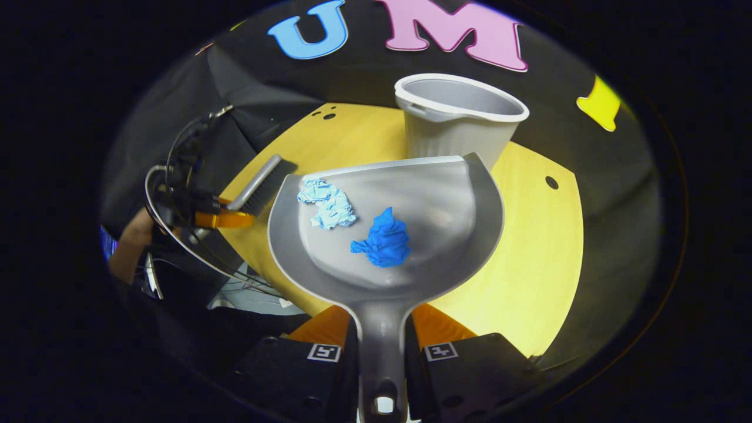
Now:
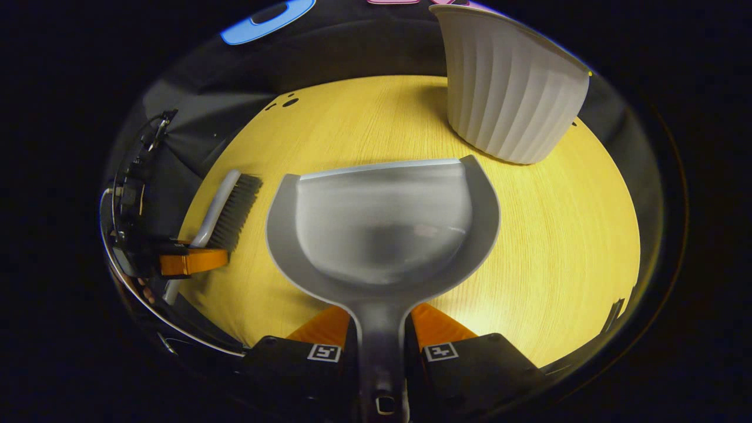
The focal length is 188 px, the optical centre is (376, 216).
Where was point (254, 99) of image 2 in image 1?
[308, 101]
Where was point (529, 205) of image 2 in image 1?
hidden
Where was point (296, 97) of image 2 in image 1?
[335, 112]
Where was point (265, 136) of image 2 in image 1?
[305, 138]
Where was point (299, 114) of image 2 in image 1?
[331, 129]
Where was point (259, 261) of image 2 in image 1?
hidden
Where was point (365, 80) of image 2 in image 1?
[386, 111]
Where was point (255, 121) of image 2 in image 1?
[304, 121]
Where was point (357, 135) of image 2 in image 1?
[351, 156]
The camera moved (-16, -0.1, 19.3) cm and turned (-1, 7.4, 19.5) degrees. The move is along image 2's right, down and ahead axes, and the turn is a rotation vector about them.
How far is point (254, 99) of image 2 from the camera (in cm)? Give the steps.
Match in image 1: (308, 101)
Lens distortion: too large to triangulate
Depth ≈ 43.4 cm
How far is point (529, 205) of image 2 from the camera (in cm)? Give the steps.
Match in image 1: hidden, so can't triangulate
Depth ≈ 18.3 cm
